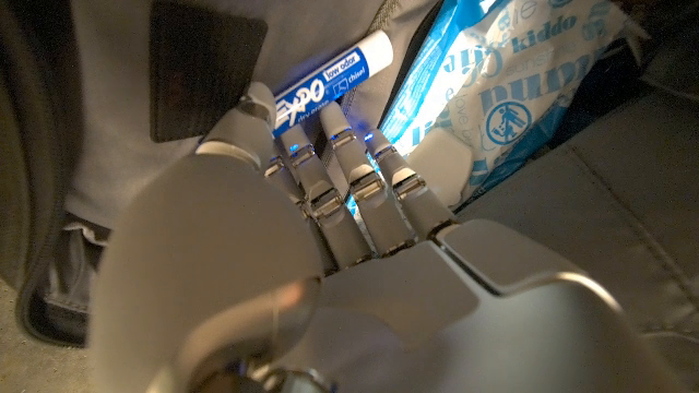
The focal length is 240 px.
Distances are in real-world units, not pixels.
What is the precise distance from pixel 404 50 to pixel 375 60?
36 millimetres

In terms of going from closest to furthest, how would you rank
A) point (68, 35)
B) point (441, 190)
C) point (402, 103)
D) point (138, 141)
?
1. point (68, 35)
2. point (138, 141)
3. point (402, 103)
4. point (441, 190)

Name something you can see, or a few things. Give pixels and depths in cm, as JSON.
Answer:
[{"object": "blue-and-white printed packet", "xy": [513, 98], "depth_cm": 16.9}, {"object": "blue expo marker", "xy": [327, 75], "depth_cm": 13.1}]

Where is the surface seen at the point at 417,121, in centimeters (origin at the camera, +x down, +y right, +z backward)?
(-5.6, 5.5, -18.1)

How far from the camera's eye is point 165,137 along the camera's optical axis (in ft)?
0.35

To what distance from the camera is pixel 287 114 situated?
0.429ft

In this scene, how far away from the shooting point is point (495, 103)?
0.579 feet

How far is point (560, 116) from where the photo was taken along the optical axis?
17.3 cm

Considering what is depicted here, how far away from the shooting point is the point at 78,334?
0.12 metres

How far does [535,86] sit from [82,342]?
11.63 inches

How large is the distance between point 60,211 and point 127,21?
65 millimetres

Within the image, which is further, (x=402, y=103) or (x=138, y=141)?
(x=402, y=103)

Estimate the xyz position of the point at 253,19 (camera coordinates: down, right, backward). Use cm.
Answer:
(-6.6, -3.5, -9.5)

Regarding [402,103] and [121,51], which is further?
[402,103]

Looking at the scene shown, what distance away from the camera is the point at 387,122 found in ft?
0.59

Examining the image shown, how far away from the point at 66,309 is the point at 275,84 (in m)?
0.15

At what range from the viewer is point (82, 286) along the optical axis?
0.415 feet

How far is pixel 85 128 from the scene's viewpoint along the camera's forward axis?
3.60 inches
